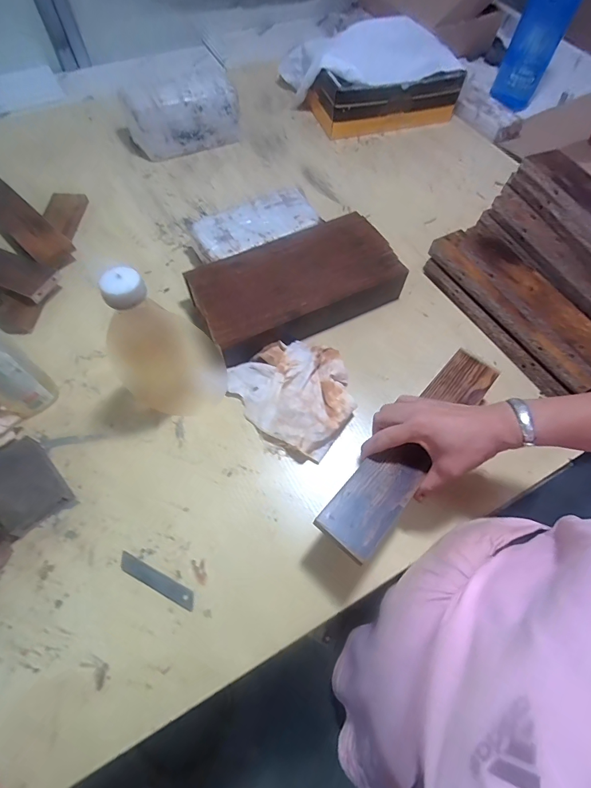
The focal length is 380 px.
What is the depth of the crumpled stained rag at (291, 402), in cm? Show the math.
Edges: (228, 392), (349, 392)
True span ≈ 16.5 cm
Span in pixels = 349 - 228 = 121 px
Distance from the camera = focal length * true span / span in pixels = 380 * 16.5 / 121 = 51.8 cm
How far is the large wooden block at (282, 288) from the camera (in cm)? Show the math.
Edges: (201, 322), (391, 248)
True span ≈ 31.9 cm
Span in pixels = sqrt((391 - 201)^2 + (322 - 248)^2) = 204 px
Distance from the camera = focal length * true span / span in pixels = 380 * 31.9 / 204 = 59.4 cm
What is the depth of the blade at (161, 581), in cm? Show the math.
Edges: (121, 559), (193, 603)
True span ≈ 9.5 cm
Span in pixels = sqrt((193 - 121)^2 + (603 - 559)^2) = 84 px
Distance from the camera = focal length * true span / span in pixels = 380 * 9.5 / 84 = 43.0 cm
